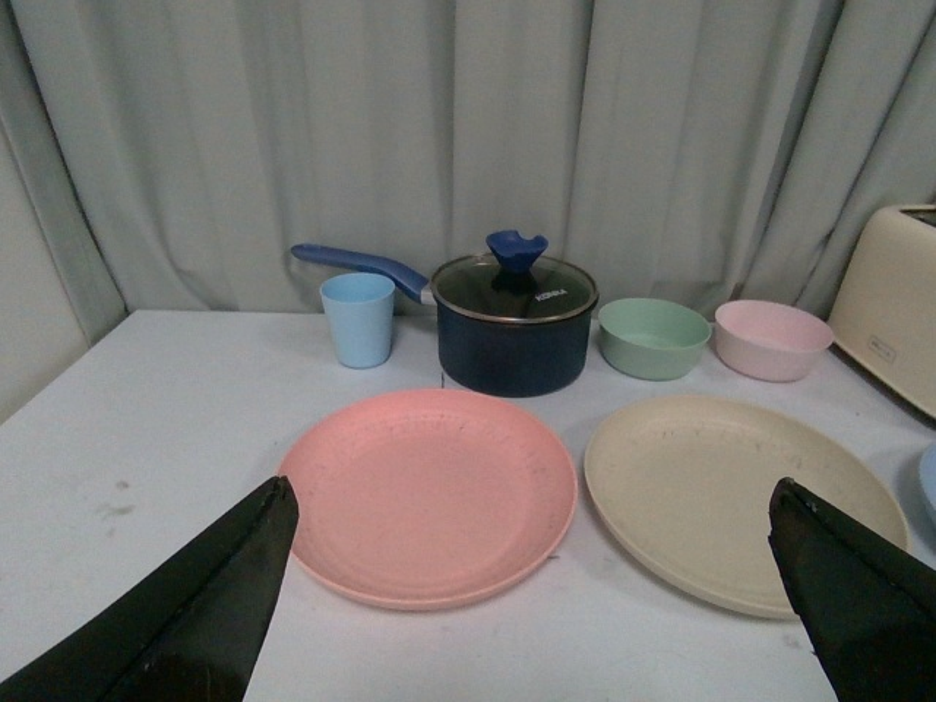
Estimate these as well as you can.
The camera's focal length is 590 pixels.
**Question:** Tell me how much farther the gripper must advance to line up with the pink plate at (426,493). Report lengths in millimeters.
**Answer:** 268 millimeters

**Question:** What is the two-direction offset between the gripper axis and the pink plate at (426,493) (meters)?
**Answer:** 0.041 meters to the left / 0.252 meters down

